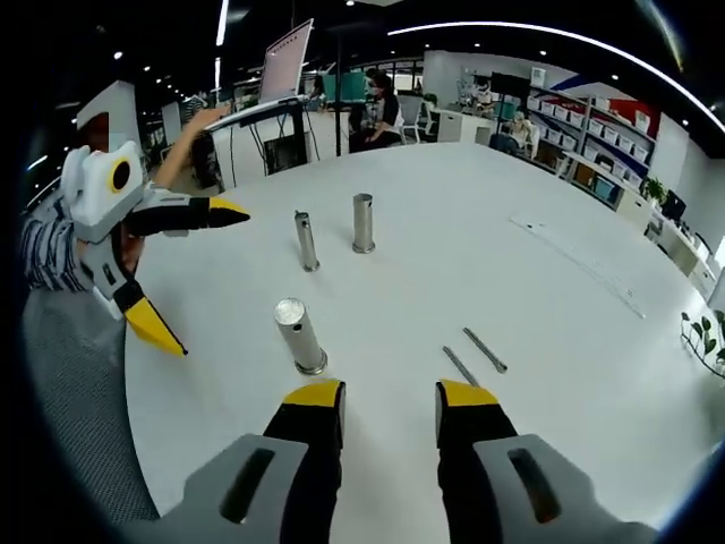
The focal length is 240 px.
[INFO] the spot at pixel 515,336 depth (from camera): 18.9 cm
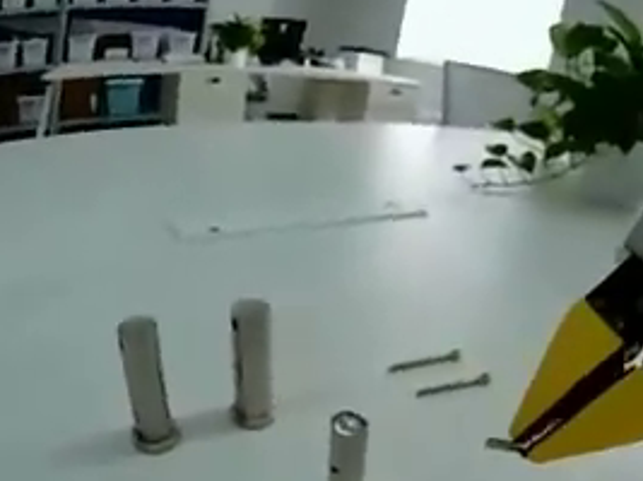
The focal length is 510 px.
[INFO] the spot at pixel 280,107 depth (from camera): 429.2 cm
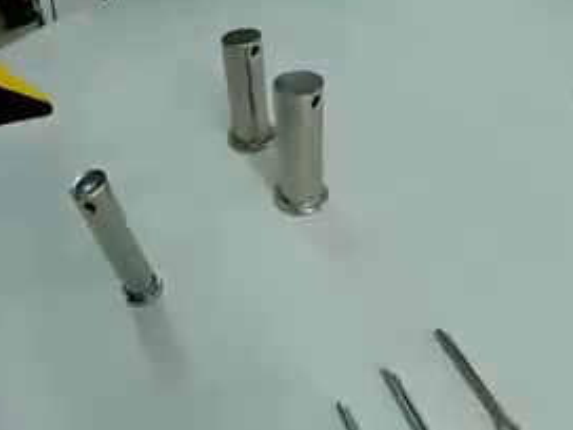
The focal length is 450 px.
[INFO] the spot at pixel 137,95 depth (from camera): 29.7 cm
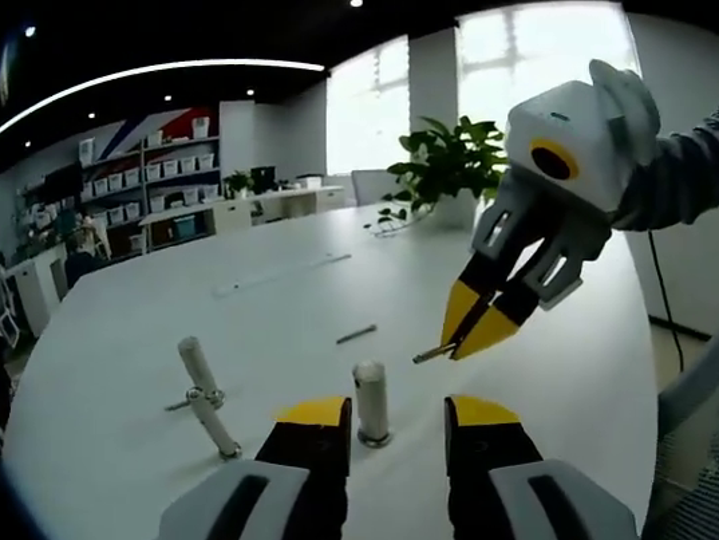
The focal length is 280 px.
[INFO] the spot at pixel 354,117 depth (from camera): 386.5 cm
